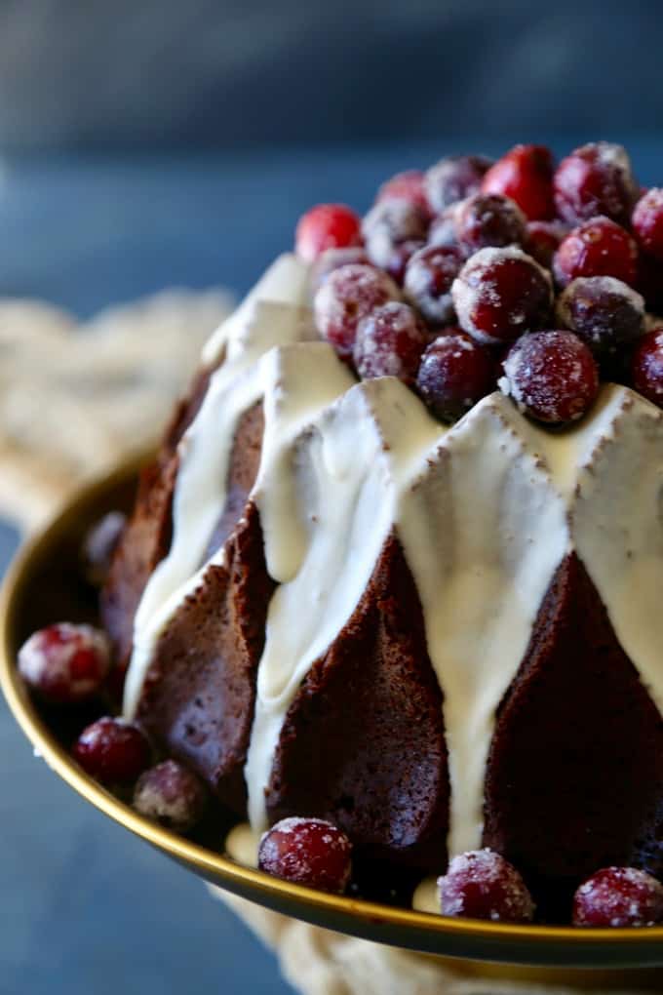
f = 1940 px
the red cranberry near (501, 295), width around 16 mm
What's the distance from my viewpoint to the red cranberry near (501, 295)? around 311 mm
